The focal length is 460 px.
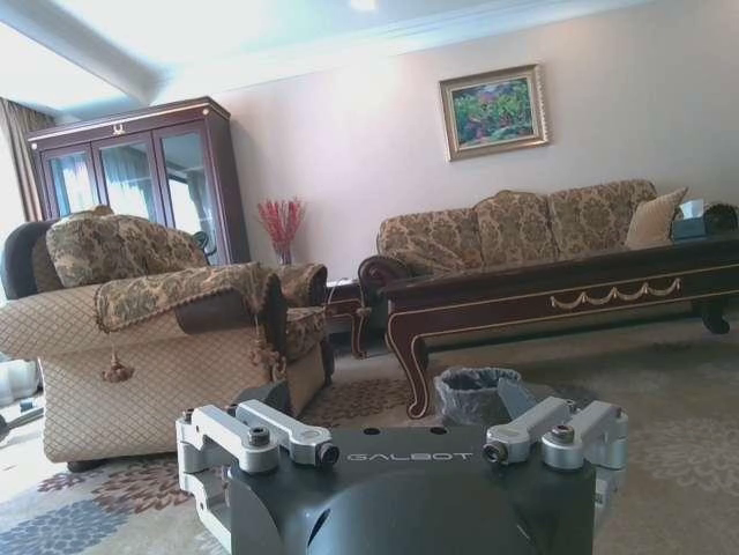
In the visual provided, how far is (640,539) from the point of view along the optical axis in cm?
86.4

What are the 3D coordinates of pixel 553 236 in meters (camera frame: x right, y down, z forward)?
(1.342, -0.352, 3.352)

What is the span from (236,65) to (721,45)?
383.9 centimetres

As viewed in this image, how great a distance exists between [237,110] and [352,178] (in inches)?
45.74

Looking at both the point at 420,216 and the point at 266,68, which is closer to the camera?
the point at 420,216

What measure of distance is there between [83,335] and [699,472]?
1.783 m

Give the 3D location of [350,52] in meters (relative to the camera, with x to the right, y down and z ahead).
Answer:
(-0.178, -1.912, 3.739)

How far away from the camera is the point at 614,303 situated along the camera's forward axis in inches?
64.47

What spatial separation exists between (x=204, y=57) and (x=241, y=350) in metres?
3.135

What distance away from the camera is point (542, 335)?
9.215ft

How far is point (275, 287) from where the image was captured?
155.7cm

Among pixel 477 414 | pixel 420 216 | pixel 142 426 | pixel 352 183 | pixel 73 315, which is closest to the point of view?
pixel 477 414

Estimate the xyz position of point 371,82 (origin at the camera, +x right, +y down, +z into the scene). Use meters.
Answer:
(-0.006, -1.660, 3.738)

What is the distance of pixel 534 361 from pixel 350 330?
164.8cm

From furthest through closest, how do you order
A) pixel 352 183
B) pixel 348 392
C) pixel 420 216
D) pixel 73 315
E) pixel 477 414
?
pixel 352 183 → pixel 420 216 → pixel 348 392 → pixel 73 315 → pixel 477 414

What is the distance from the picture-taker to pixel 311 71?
148.96 inches

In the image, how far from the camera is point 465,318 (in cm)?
169.3

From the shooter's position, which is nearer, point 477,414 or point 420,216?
point 477,414

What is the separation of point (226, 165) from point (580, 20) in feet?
9.955

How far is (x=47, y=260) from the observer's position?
1.633m

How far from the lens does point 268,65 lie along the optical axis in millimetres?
3813

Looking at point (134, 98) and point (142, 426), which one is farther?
point (134, 98)

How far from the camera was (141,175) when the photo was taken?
357.5 cm
